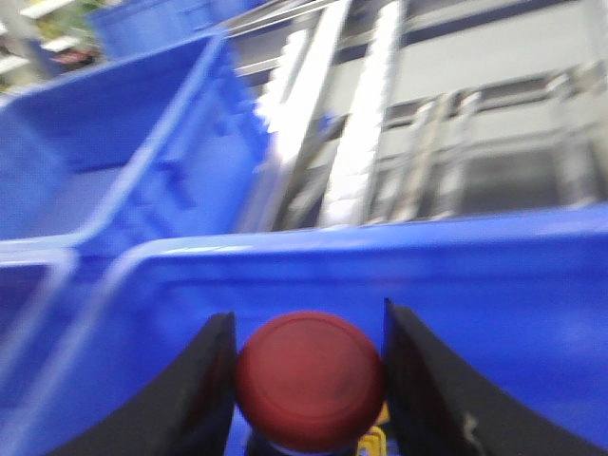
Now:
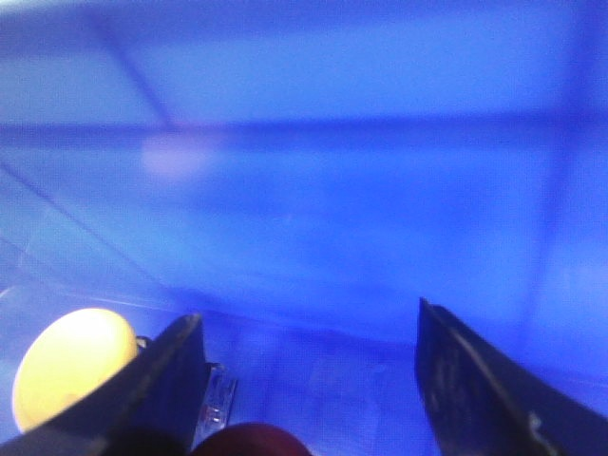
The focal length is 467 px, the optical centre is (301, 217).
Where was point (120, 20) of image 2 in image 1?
[430, 250]
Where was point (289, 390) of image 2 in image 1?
hidden
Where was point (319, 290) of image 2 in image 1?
[473, 343]
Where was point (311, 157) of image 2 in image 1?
[488, 285]
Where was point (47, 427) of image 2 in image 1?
on the gripper
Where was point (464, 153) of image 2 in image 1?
[549, 282]
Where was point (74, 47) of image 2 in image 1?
[406, 256]
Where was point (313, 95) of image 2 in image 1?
[494, 267]
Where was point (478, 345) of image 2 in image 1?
on the gripper
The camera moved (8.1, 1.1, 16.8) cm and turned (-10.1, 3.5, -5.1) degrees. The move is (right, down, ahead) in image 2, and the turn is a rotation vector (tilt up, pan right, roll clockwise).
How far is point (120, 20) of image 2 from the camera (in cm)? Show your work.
Match in image 1: (430, 250)
Lens distortion: small
Corrected for the turn = (430, 250) rotated by (10.1, -3.5, 5.1) degrees = (400, 178)
Parallax in x = 400 − 120 = 280 px
Pixels from centre = 400 − 301 = 99 px
Depth = (focal length × move right − pixels from centre × move ahead) / parallax = (467 × 8.1 − 99 × 16.8) / 280 = (3782.7 − 1663.2) / 280 = 2119.5 / 280 = 7.6 cm
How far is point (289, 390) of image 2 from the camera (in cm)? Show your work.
Match in image 1: hidden, so can't triangulate
Estimated depth ≈ 19.0 cm
